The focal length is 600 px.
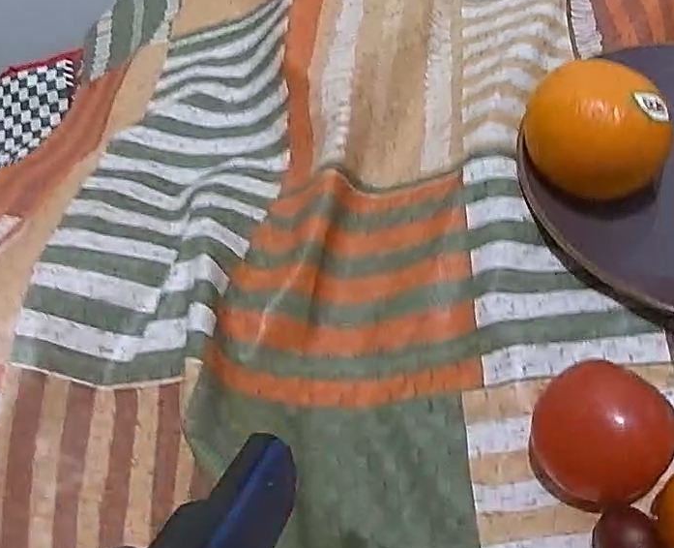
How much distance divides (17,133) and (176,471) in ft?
2.13

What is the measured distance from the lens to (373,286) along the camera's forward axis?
257mm

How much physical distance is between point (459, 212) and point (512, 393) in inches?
3.53

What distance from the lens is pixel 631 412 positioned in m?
0.16

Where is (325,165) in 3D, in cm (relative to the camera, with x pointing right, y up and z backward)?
(-0.7, 5.1, -28.1)

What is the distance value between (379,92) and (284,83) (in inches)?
2.40

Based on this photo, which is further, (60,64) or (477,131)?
(60,64)

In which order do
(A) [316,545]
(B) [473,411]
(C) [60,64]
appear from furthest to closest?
(C) [60,64]
(B) [473,411]
(A) [316,545]

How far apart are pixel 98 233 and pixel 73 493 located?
0.398ft

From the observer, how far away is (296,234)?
26.8cm

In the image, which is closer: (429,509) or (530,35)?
(429,509)

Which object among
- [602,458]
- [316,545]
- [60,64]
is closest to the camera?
[602,458]

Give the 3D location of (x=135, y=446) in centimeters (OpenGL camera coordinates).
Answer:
(-8.6, -6.8, -22.9)

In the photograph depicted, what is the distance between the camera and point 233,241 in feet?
0.88

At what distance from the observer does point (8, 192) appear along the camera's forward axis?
1.090 ft

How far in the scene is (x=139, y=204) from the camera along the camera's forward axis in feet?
1.00

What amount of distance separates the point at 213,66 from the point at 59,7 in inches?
44.36

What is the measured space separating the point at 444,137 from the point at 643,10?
0.562ft

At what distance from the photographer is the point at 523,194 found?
25.2 centimetres

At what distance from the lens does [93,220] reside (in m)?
0.28

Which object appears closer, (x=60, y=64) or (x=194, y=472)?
(x=194, y=472)

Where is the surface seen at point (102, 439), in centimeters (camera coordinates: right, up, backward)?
(-10.3, -6.7, -23.2)

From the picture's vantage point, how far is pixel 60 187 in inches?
12.23
